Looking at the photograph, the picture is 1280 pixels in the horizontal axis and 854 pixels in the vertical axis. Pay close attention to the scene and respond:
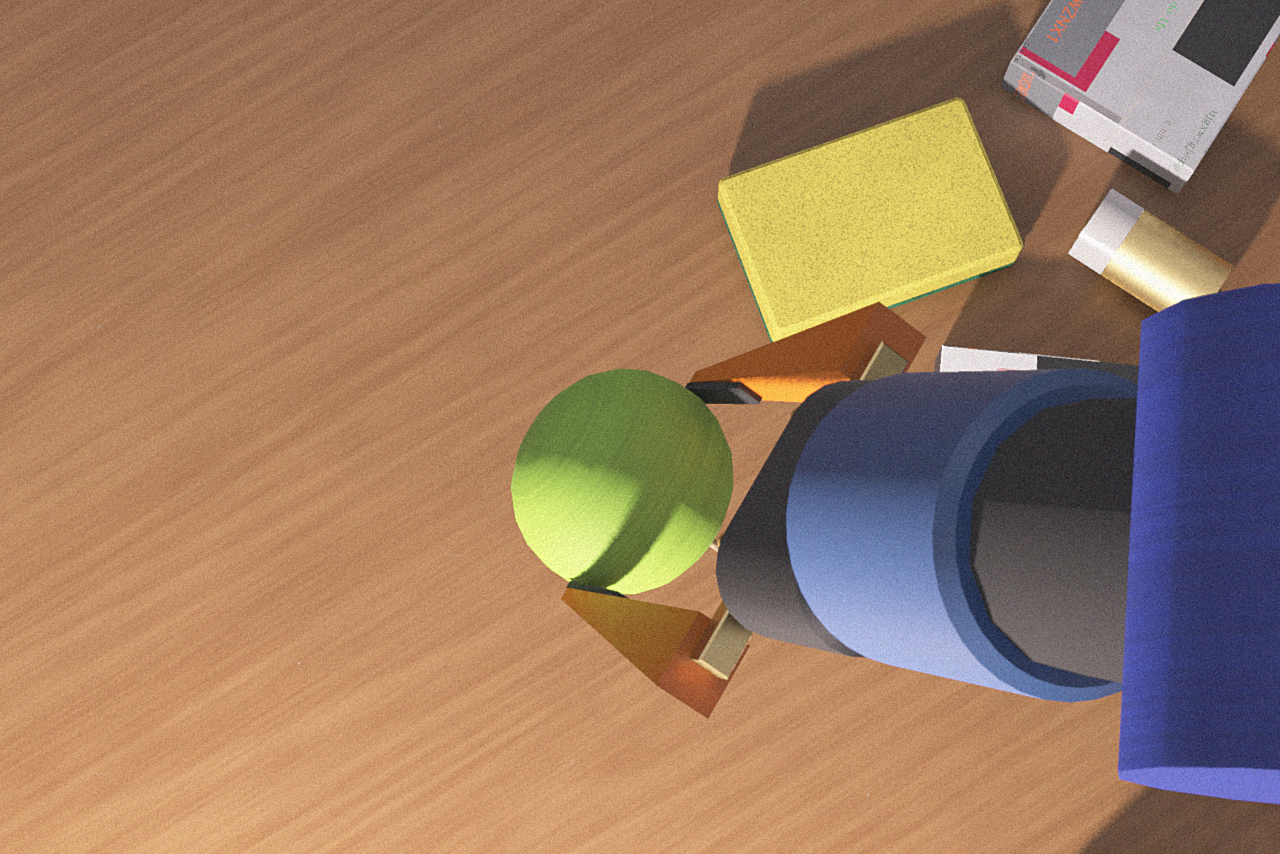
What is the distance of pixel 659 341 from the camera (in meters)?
0.97

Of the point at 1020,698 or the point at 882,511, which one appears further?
the point at 1020,698

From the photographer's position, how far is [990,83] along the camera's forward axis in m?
0.99

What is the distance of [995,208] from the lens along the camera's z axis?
95.3cm

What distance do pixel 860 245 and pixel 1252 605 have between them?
636mm

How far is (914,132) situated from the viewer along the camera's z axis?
0.96m

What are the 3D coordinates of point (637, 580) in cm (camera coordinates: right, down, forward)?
(-0.1, 4.1, 59.7)

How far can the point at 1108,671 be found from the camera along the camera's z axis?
385 millimetres

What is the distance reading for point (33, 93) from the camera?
1.00 metres

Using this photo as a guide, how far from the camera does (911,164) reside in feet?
3.14

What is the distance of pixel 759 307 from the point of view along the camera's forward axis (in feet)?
3.17

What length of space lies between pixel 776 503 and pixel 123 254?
0.56 meters

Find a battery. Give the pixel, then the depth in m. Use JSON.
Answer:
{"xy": [1147, 255], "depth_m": 0.941}

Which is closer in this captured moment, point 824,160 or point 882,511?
point 882,511

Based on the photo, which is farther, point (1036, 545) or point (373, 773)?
point (373, 773)

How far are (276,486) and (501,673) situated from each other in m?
0.12

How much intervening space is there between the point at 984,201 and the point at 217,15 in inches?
13.76

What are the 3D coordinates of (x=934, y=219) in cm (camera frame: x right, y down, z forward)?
(12.5, -8.8, 95.2)
